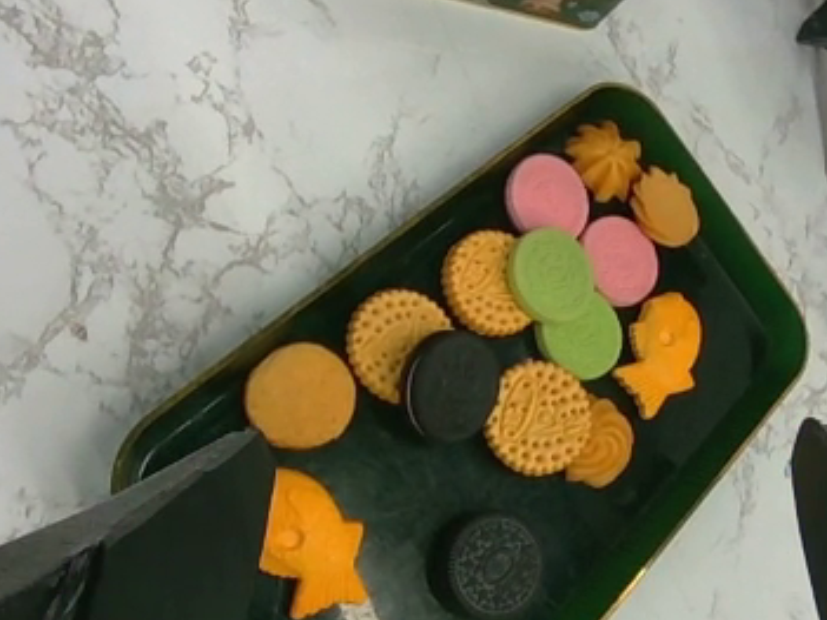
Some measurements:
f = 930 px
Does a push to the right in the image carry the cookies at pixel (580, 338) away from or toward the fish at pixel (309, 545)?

away from

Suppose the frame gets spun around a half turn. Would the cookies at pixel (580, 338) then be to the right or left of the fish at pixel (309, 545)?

left

